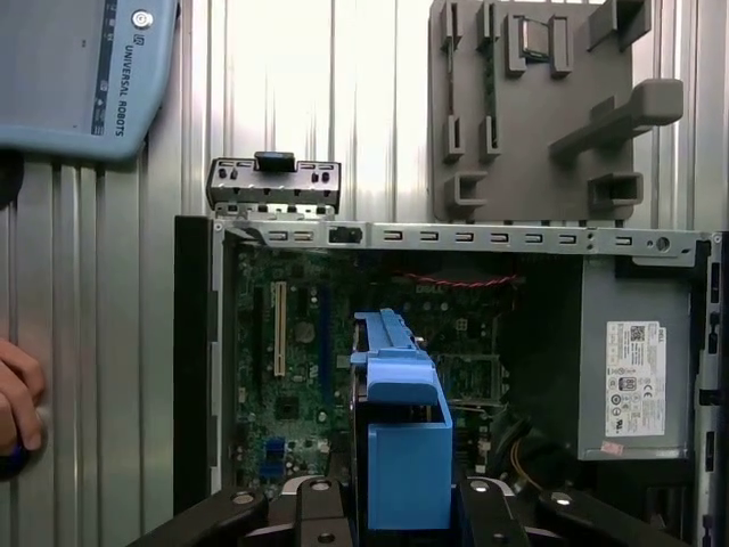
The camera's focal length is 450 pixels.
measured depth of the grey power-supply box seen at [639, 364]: 30.1cm
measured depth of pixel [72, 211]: 42.3cm
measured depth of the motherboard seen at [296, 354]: 42.2cm
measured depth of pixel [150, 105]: 39.4cm
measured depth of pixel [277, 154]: 30.2cm
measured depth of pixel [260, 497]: 10.1cm
